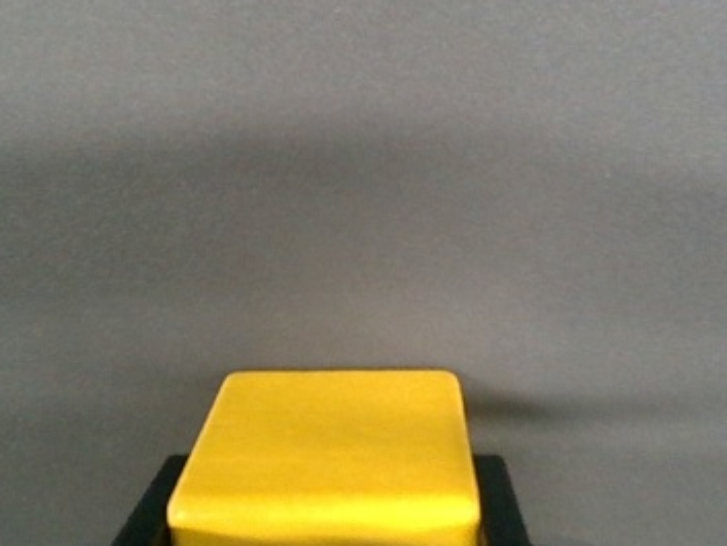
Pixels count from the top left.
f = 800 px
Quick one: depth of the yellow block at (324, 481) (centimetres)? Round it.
13 centimetres
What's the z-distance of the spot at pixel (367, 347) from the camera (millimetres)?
169 millimetres
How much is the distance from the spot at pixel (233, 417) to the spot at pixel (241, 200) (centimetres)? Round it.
4 centimetres
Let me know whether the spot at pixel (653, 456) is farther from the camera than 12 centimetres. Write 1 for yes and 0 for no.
1
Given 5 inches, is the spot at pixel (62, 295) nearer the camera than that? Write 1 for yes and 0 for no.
0
